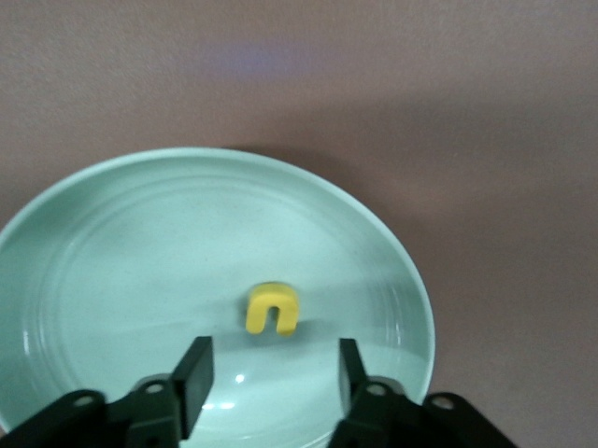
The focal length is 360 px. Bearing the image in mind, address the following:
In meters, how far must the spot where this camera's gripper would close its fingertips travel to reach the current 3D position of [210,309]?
0.040

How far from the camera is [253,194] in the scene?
0.154 m

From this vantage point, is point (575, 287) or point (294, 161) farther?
point (575, 287)

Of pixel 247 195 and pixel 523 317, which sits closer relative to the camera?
pixel 247 195

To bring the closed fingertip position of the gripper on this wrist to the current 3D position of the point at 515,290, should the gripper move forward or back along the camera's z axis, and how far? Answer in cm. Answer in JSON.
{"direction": "forward", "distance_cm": 1.9}

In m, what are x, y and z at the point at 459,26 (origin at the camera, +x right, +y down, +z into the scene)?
(0.062, -0.079, 0.142)

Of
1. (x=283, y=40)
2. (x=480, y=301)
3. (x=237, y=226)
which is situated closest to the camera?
(x=283, y=40)

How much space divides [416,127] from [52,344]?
0.196 metres

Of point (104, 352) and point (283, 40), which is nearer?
point (283, 40)

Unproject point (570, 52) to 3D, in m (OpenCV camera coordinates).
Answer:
(0.110, -0.071, 0.147)

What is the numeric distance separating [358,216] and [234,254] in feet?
0.196

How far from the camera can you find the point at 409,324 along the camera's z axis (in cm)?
16.3

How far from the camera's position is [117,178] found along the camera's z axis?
13.8 cm

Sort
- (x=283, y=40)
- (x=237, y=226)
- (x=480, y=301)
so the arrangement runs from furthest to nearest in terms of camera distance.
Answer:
(x=480, y=301)
(x=237, y=226)
(x=283, y=40)

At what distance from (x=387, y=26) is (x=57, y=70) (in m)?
0.130

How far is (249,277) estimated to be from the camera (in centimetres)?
17.0

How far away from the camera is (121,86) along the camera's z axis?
0.467 ft

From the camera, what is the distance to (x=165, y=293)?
170 mm

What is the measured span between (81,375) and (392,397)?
157mm

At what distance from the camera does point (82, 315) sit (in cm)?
17.1

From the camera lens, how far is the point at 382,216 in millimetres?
166

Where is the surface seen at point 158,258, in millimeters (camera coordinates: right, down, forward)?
(-65, 15, 164)

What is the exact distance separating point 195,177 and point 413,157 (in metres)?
0.093

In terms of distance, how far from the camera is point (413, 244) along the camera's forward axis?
0.564 ft

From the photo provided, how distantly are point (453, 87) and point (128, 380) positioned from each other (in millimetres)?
208

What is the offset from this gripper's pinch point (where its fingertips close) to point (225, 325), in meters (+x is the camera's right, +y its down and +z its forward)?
(-0.026, -0.011, 0.014)

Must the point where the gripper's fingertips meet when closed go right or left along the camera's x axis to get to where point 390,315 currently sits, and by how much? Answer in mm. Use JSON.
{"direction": "right", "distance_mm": 52}
